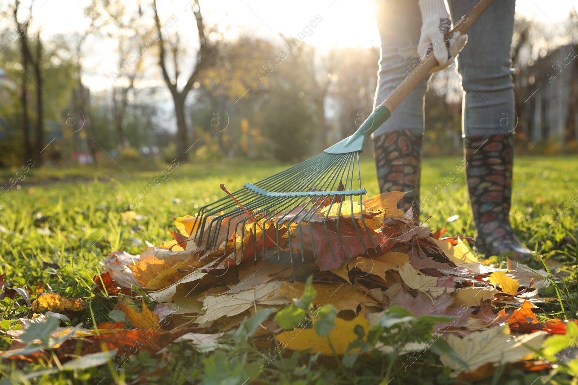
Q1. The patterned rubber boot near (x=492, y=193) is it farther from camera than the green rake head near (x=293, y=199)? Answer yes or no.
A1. yes

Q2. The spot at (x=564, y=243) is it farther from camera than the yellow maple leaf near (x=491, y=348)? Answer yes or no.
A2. yes

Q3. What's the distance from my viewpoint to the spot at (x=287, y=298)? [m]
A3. 0.795 m

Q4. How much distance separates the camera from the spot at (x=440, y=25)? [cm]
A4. 112.0 cm

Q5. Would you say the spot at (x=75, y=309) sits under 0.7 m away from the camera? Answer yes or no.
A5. no

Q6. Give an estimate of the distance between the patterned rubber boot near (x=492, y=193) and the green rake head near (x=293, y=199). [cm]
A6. 61.7 cm

